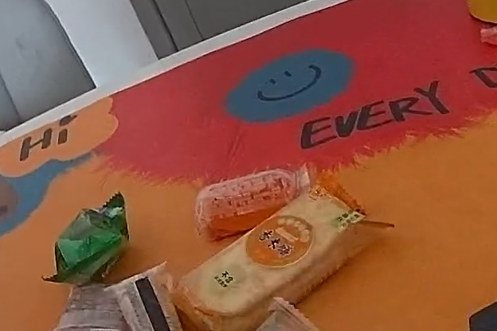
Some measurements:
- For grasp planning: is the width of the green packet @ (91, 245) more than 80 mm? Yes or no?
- No
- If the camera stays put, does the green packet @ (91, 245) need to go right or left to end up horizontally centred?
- Right
